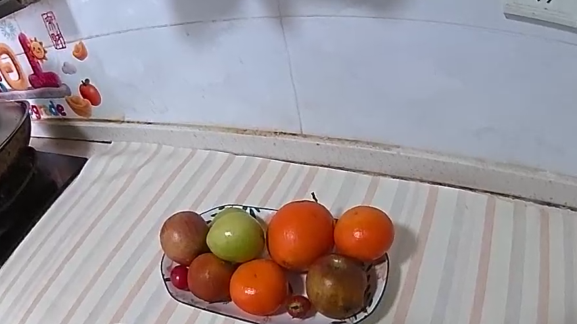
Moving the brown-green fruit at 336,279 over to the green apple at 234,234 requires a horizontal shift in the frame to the left.
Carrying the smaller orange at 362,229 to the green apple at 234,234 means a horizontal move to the left in the frame.
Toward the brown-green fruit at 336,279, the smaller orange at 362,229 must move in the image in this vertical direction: down.
